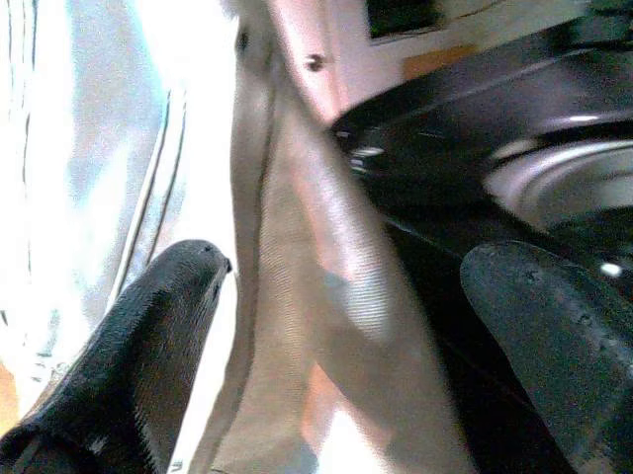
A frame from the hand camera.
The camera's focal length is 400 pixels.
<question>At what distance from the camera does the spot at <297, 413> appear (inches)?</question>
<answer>4.9 inches</answer>
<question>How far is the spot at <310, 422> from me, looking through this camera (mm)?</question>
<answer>122 millimeters</answer>
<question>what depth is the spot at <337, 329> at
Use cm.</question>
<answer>12.0 centimeters</answer>
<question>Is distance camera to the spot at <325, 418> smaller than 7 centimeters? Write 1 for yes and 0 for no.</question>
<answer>0</answer>
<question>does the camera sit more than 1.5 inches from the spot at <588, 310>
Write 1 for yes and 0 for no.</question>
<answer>1</answer>
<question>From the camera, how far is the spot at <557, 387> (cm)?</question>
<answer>7.4 centimeters</answer>
